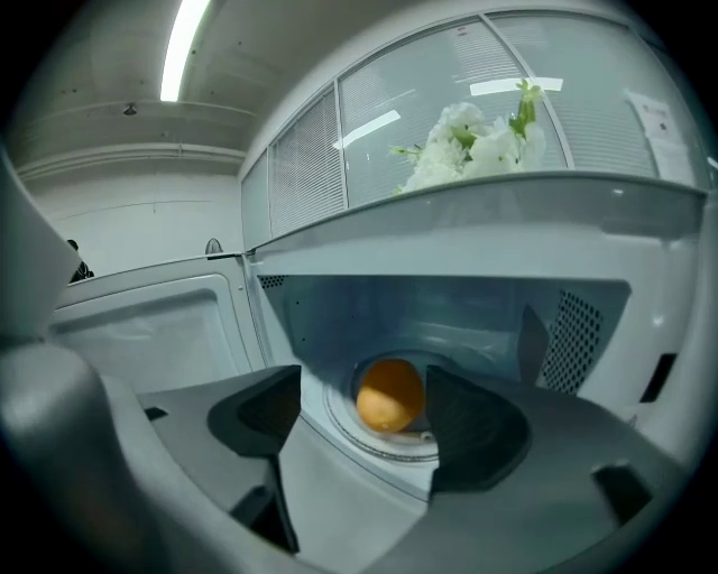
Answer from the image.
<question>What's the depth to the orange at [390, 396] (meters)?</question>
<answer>0.139 m</answer>
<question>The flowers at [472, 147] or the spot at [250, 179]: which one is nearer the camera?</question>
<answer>the flowers at [472, 147]</answer>
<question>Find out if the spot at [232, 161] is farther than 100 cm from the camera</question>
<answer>yes</answer>
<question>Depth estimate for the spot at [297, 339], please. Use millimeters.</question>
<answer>244 mm</answer>
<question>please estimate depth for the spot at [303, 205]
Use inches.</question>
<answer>48.1 in</answer>
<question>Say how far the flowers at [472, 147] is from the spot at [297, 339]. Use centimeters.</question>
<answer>30.0 cm</answer>
